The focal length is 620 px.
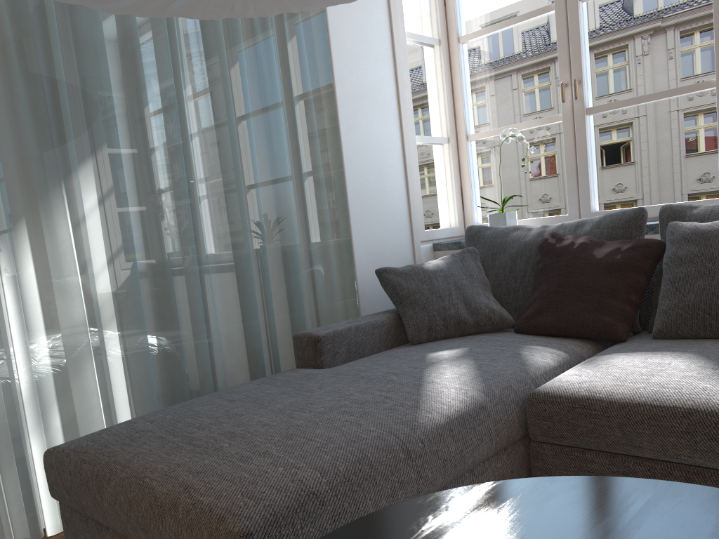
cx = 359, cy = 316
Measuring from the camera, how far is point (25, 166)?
1900 millimetres

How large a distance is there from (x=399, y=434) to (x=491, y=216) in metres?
1.99

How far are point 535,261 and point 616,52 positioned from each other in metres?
61.1

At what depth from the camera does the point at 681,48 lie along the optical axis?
5136 cm

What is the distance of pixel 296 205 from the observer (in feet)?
8.82

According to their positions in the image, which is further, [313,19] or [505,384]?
[313,19]

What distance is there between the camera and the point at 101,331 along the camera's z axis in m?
2.08

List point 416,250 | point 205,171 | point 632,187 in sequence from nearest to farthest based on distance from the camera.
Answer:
point 205,171 < point 416,250 < point 632,187

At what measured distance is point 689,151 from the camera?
172 feet

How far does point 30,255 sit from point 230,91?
3.30ft

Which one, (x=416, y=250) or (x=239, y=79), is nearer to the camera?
(x=239, y=79)

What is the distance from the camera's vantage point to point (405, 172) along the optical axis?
10.6 feet

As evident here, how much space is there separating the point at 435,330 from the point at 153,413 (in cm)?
114

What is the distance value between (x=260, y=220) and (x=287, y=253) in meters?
0.19

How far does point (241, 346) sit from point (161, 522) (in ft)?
4.06

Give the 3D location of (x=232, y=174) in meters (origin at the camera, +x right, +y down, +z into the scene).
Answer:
(-0.50, -0.56, 2.45)

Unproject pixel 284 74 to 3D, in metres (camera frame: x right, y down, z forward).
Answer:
(-0.32, -1.03, 2.63)

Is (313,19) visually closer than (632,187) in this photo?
Yes

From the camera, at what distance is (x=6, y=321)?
6.12ft

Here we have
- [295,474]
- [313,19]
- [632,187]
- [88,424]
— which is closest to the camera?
[295,474]

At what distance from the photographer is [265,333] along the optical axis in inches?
101

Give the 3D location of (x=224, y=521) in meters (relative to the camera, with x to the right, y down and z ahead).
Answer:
(-0.25, 0.38, 1.16)

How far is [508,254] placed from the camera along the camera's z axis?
269cm
